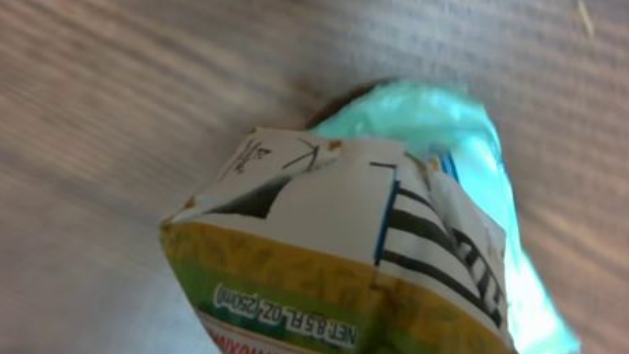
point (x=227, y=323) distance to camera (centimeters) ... 6.3
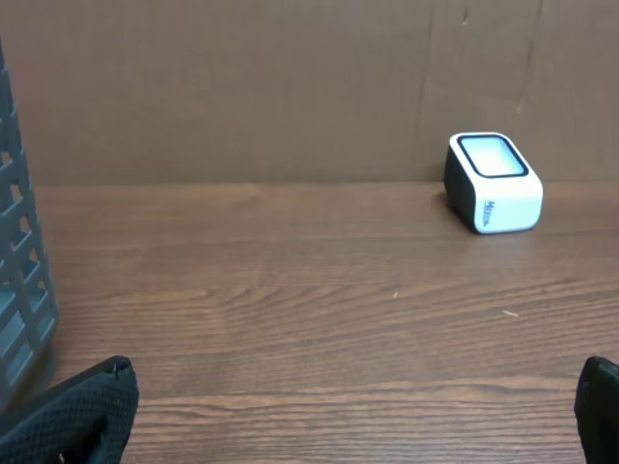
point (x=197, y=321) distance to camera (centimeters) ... 36.6
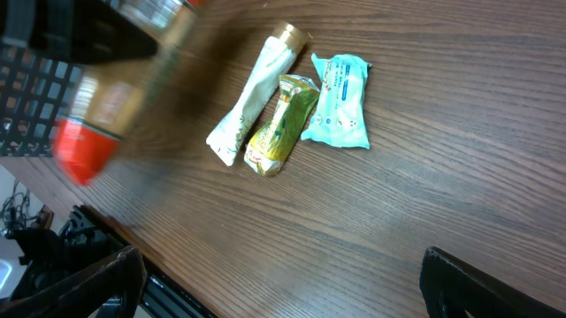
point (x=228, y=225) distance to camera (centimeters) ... 43.9
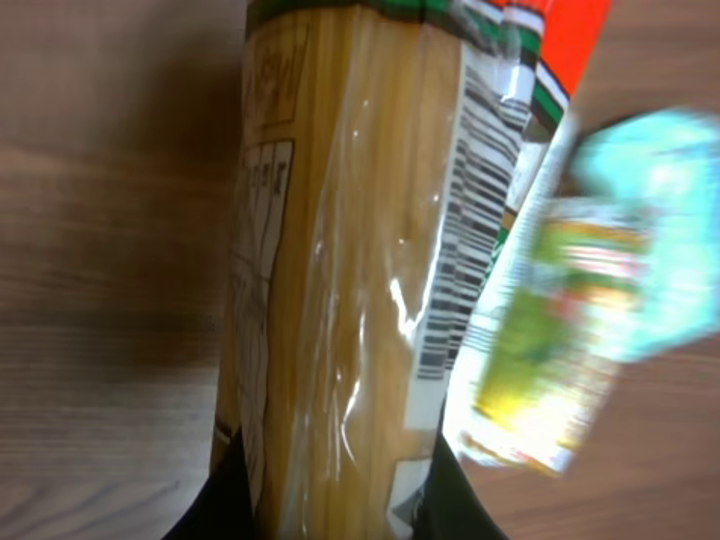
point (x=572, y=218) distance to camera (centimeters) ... 22.3
